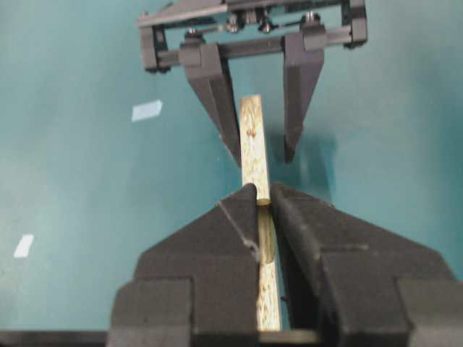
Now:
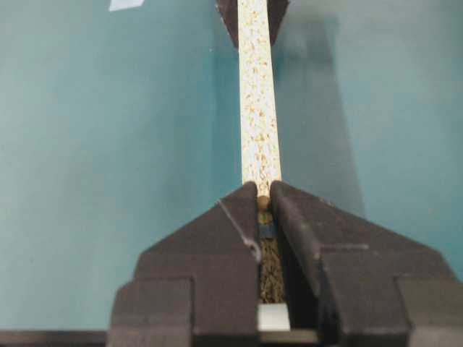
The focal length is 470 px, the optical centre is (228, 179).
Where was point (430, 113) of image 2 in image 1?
hidden
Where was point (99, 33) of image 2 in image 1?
[132, 182]
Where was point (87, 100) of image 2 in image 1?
[124, 242]
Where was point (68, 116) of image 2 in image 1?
[109, 256]
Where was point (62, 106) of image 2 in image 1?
[104, 247]
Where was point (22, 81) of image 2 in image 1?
[71, 226]
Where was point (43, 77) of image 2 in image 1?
[88, 222]
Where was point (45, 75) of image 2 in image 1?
[90, 220]
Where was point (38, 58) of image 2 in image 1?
[83, 205]
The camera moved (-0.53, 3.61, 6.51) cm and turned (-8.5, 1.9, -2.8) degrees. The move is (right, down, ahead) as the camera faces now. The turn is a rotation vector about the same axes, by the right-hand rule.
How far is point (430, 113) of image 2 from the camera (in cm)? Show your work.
Same point in image 1: hidden, so can't triangulate
Depth ≈ 23.8 cm
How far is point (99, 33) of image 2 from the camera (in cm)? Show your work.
Same point in image 1: (132, 182)
Lens distortion: small
With the camera's turn undone = (132, 182) rotated by (8.5, -1.9, 2.8) degrees = (116, 106)
Shift in y = 106 − 33 = 73 px
Pixels from centre = 106 − 179 = -73 px
Depth = (focal length × move down − pixels from centre × move ahead) / shift = (470 × 3.61 − (-73) × 6.51) / 73 = (1696.7 − (-475.23)) / 73 = 2171.93 / 73 = 29.8 cm
